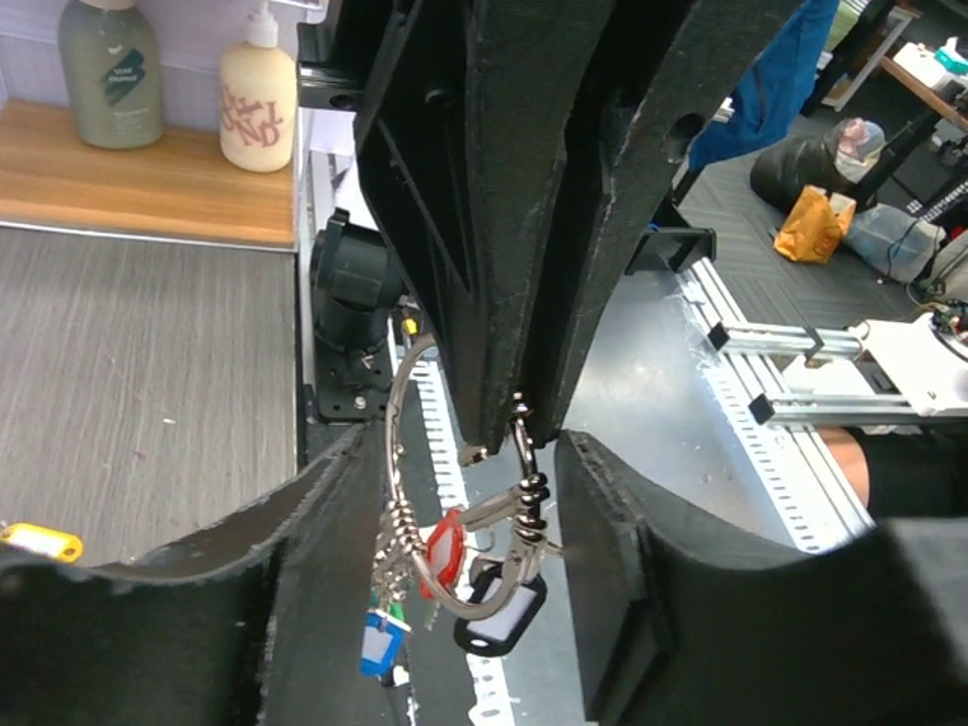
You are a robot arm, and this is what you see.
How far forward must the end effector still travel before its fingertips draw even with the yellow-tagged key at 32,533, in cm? 8.1 centimeters.
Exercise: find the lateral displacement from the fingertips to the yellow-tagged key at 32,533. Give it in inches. Left 11.4 inches.
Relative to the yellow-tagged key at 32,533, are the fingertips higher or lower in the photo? Higher.
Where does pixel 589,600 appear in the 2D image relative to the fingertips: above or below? Below.
